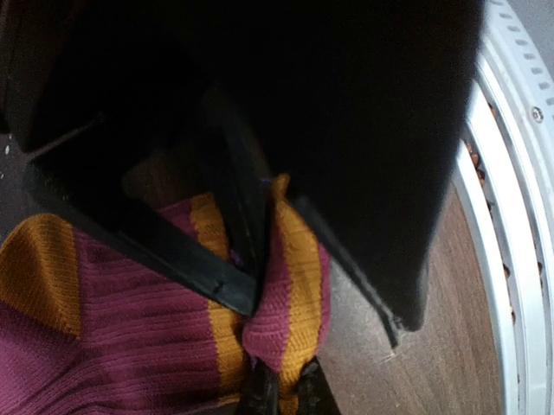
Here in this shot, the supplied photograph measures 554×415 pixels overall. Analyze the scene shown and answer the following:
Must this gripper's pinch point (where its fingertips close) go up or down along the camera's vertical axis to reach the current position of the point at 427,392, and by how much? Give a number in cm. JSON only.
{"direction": "down", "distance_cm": 2.9}

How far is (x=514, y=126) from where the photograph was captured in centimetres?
12.0

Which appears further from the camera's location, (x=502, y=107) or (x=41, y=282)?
(x=502, y=107)

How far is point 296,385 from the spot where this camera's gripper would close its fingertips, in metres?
0.017

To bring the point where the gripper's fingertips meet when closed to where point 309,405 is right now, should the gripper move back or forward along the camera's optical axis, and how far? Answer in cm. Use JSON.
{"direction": "back", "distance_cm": 2.9}

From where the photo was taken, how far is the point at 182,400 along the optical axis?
0.298ft

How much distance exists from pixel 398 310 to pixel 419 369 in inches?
3.31

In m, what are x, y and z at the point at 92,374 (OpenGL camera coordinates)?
(-0.076, -0.063, -0.086)

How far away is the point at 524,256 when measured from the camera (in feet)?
0.386

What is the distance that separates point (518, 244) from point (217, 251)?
146 mm

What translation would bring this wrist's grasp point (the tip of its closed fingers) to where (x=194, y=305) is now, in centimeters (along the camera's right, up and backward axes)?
(-3.2, 2.2, -0.2)

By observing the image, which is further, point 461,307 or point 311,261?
point 461,307

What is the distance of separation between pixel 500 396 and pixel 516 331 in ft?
0.133

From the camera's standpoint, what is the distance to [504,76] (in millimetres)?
121

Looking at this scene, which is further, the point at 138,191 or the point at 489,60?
the point at 489,60

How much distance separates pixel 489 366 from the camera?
0.113 metres

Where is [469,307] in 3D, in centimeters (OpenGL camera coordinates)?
(8.6, -4.2, -11.2)

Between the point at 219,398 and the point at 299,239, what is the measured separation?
6.9cm

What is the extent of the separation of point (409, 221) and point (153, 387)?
108 millimetres

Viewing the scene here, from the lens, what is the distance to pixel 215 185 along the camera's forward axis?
91mm

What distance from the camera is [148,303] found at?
0.094 metres

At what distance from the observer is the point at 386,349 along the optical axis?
10.6 centimetres

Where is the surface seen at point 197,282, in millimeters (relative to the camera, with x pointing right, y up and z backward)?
(-22, -17, -72)

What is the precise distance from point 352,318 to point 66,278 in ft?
0.371

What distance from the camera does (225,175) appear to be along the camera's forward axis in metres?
0.088
